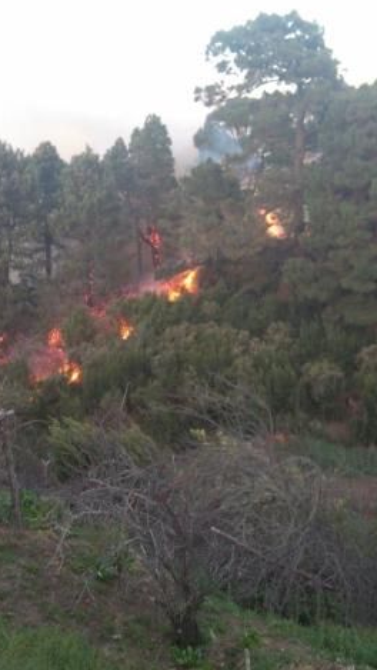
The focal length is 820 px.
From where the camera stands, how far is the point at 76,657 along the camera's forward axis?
19.2ft

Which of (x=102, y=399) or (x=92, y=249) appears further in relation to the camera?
(x=92, y=249)

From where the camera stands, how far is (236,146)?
1108 inches

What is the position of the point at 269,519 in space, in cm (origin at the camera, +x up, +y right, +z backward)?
(-178, 78, -790)

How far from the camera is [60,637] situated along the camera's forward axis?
615 cm

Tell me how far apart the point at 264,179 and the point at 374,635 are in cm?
1847

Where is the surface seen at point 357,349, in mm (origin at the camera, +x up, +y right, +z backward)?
(-367, 4350, -21027)

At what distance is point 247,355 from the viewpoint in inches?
789

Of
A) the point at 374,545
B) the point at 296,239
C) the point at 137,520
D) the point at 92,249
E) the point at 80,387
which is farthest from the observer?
the point at 92,249

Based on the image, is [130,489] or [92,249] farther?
[92,249]

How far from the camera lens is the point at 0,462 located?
9.71 meters

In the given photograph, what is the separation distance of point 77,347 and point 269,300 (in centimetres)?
561

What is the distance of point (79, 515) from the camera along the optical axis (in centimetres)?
619

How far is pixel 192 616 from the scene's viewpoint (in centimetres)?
636

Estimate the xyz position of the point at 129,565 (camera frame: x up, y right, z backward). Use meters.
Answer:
(-2.12, -0.55, -7.54)

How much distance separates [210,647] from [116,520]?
124 centimetres

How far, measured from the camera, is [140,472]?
249 inches

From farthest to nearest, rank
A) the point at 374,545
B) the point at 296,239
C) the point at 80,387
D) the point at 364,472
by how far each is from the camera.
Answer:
the point at 296,239 > the point at 80,387 > the point at 364,472 > the point at 374,545

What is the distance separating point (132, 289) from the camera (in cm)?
3062

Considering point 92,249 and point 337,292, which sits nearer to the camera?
point 337,292

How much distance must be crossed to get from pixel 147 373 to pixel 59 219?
12575 millimetres

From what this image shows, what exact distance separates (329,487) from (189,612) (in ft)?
10.3

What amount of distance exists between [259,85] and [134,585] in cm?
2195
